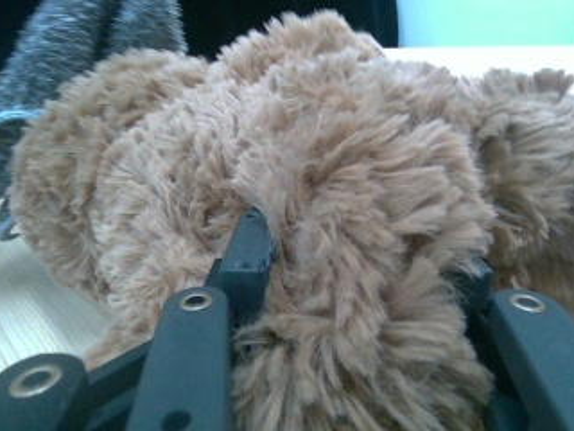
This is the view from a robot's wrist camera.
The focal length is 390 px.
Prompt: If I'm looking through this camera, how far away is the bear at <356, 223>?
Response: Depth: 3.0 inches.

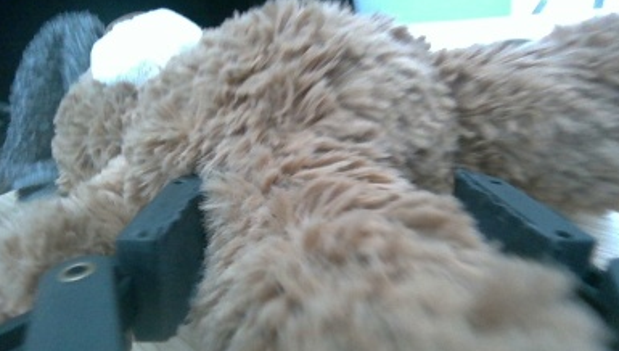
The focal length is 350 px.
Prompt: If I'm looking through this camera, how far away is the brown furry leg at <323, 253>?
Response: Depth: 2.5 inches.

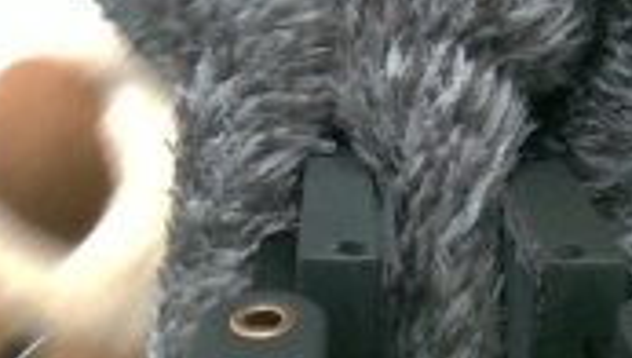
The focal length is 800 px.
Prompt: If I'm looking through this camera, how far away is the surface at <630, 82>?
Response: Depth: 3.7 inches.

